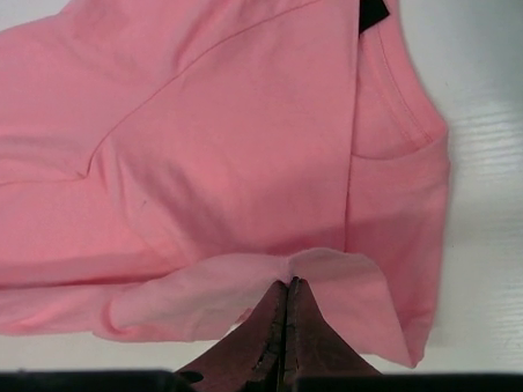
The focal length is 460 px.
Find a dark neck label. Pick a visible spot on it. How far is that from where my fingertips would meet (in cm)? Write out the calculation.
Where the fingertips would meet: at (290, 291), depth ~ 14.9 cm
Dark neck label: at (372, 9), depth ~ 25.1 cm
Forward = object depth - fingertip depth = 25.1 - 14.9 = 10.2 cm
Right of the fingertips ~ 4.1 cm
Down from the fingertips ~ -14.2 cm
Distance = sqrt(forward**2 + right**2 + down**2) = sqrt(10.2**2 + 4.1**2 + (-14.2)**2) = 18.0 cm
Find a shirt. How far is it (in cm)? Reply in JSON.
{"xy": [223, 148], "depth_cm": 29.0}
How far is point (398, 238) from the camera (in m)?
0.270
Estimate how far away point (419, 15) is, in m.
0.250
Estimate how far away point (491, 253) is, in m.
0.258
